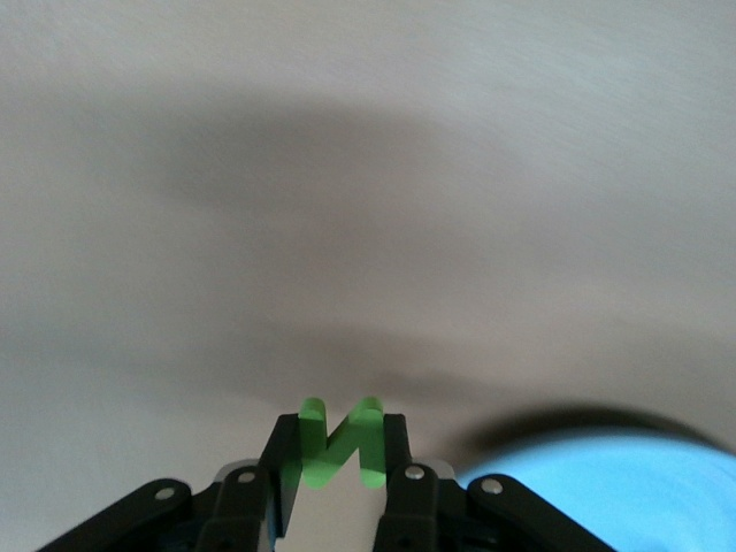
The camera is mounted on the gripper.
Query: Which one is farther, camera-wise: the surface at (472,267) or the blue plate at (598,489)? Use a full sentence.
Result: Comparing the blue plate at (598,489) and the surface at (472,267), the more distant object is the blue plate at (598,489).
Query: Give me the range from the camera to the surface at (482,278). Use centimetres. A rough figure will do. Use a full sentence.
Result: The surface at (482,278) has a depth from the camera of 17 cm.
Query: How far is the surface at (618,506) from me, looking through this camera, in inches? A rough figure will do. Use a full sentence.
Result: In this image, the depth of the surface at (618,506) is roughly 8 in.
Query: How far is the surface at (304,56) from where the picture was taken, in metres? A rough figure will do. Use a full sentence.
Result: Relative to the camera, the surface at (304,56) sits at a depth of 0.15 m.
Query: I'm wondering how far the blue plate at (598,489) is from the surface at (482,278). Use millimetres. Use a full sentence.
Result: Measured in 3D, the distance from the surface at (482,278) to the blue plate at (598,489) is 115 mm.
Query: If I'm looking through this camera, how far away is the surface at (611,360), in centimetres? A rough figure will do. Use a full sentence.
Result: The surface at (611,360) has a depth from the camera of 18 cm.
